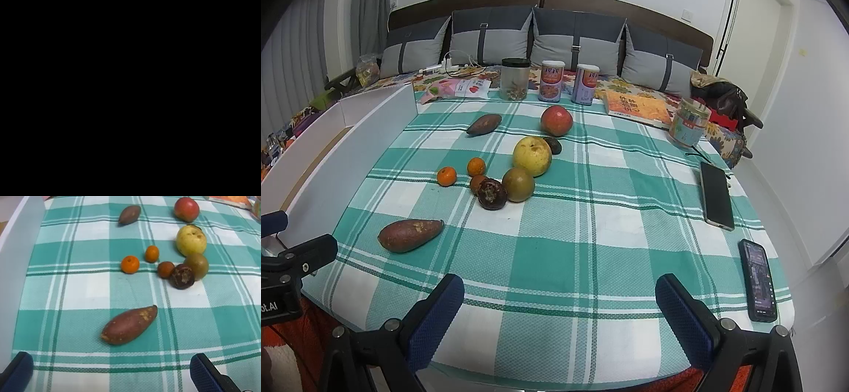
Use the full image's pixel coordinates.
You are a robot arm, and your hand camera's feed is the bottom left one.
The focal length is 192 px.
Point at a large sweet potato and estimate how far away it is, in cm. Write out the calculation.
Pixel: (129, 324)
Endpoints: (123, 312), (136, 337)
Span in pixels = √((136 − 123)² + (337 − 312)²) = 28 px
Real span ≈ 3.7 cm
Depth = focal length × real span / span in pixels = 192 × 3.7 / 28 = 25.4 cm
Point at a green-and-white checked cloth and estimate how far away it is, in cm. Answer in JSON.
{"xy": [113, 389], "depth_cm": 22.3}
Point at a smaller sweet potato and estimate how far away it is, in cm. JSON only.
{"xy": [130, 214], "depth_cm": 41.2}
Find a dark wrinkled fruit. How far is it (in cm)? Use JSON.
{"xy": [181, 276], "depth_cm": 29.5}
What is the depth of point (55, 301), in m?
0.306
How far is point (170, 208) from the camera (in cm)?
48.5
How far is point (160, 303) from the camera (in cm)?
29.7
